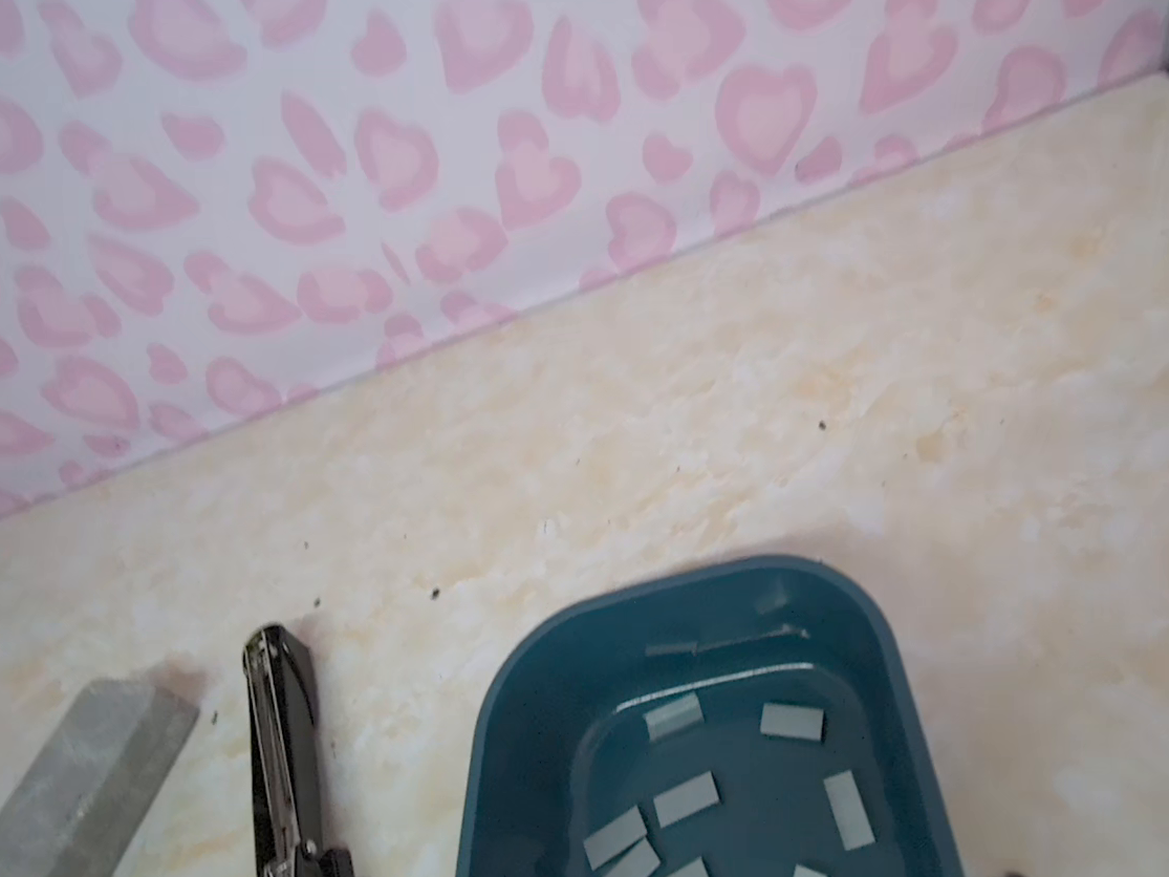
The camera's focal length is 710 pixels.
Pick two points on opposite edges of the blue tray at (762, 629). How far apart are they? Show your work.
Actual size ≈ 16.4 cm
Edge pixels: (459, 851), (954, 848)
Apparent size = √((954 - 459)² + (851 - 848)²) = 495 px
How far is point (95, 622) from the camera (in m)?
0.514
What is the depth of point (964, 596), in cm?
31.3
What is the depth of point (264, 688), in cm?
38.1
